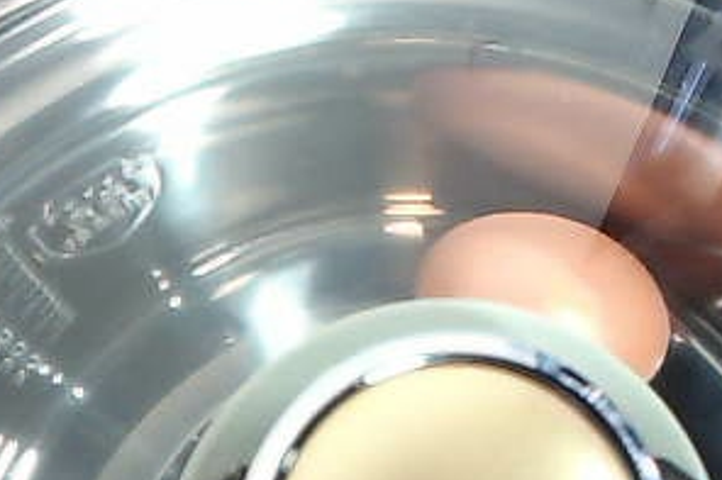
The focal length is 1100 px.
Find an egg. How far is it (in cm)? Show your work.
Pixel: (550, 291)
Edges: (442, 236), (672, 324)
Apparent size = √((672 - 442)² + (324 - 236)²) = 246 px
Actual size ≈ 5.0 cm
Distance from the camera = focal length × actual size / apparent size = 1100 × 5.0 / 246 = 22.4 cm
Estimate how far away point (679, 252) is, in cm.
22.0
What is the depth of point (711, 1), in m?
0.205
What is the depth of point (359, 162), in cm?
21.6
